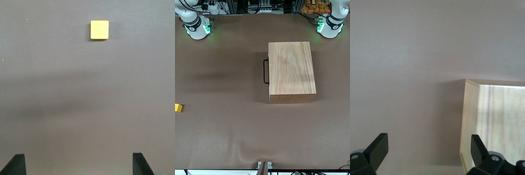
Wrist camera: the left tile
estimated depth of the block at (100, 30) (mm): 513
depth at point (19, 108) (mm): 634
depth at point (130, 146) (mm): 643
